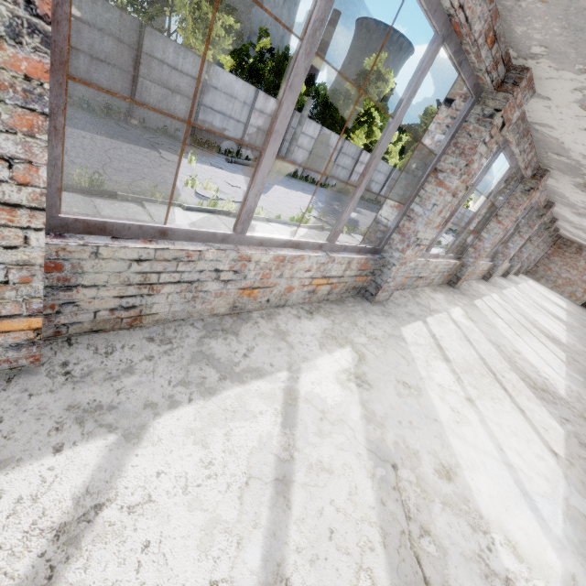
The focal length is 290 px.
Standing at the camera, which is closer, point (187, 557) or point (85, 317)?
point (187, 557)

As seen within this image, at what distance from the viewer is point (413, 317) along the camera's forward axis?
4.82 meters

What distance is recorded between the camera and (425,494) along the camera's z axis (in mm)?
2072

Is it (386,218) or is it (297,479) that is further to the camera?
(386,218)

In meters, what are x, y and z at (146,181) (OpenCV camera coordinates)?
(-4.09, -3.09, 8.15)

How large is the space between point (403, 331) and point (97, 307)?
367 cm

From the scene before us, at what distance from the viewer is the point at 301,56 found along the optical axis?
6.03ft

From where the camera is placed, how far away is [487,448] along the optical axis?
110 inches

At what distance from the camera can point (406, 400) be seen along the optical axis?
289cm

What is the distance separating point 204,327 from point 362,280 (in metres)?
2.53

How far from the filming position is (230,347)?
96.9 inches

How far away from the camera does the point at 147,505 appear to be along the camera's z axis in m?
1.37

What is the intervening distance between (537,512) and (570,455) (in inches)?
59.6

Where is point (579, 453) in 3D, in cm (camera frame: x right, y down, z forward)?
(337, 189, 345)

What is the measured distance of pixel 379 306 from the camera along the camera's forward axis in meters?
4.59

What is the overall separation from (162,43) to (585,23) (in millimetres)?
15656

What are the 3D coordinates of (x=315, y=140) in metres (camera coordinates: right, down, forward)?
(1.61, -10.91, 20.97)

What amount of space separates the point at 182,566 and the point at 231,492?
0.36 m

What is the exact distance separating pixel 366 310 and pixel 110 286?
3.28 meters

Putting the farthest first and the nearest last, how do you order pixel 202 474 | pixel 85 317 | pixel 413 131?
pixel 413 131, pixel 85 317, pixel 202 474

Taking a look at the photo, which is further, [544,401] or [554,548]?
[544,401]

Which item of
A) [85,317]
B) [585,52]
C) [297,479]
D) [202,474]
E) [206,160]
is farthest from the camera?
[206,160]

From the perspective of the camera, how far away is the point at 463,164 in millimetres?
3566
